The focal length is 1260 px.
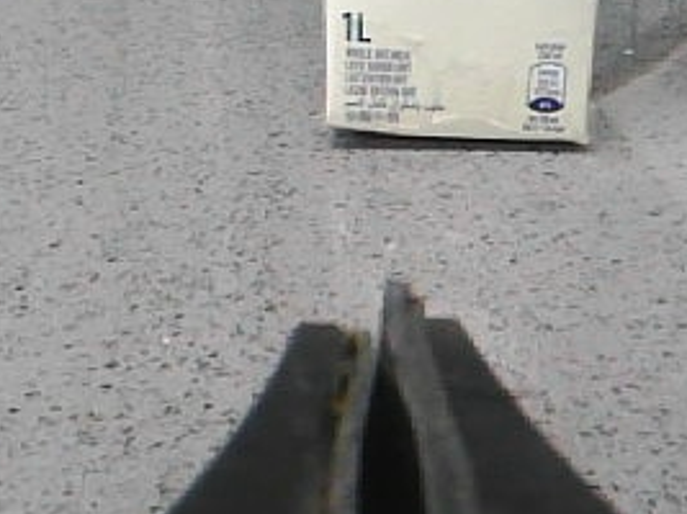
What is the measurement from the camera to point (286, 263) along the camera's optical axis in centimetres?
30.0

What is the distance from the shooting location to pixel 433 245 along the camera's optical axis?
30.7 centimetres

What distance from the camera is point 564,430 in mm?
245

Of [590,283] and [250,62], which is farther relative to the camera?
[250,62]

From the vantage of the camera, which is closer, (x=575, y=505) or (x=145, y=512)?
(x=575, y=505)

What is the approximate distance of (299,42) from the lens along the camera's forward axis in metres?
0.428

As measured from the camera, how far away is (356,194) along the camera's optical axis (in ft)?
1.082

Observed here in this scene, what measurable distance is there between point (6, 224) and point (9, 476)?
0.097m

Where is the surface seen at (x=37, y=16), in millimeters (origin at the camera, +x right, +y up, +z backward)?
(-110, 86, -453)

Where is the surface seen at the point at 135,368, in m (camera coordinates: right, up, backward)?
(-0.043, -0.023, -0.265)

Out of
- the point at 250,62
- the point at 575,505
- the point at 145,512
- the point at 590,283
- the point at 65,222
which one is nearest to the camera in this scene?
the point at 575,505

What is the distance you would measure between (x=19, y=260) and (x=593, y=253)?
0.446 ft

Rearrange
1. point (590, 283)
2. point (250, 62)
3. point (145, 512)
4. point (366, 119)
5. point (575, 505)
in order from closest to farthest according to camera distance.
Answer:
point (575, 505) → point (145, 512) → point (590, 283) → point (366, 119) → point (250, 62)

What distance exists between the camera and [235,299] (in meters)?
0.288

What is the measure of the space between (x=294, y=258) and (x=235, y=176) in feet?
0.153

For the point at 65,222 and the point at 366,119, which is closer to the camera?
the point at 65,222

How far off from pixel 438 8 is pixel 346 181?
5.2 centimetres

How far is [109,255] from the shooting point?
0.305m

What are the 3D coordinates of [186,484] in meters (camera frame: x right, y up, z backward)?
(-0.028, -0.040, -0.235)

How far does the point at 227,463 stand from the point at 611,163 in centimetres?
27.2

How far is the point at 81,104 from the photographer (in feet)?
1.260

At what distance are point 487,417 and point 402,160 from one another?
257 millimetres

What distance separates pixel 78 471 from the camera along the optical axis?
0.783 feet
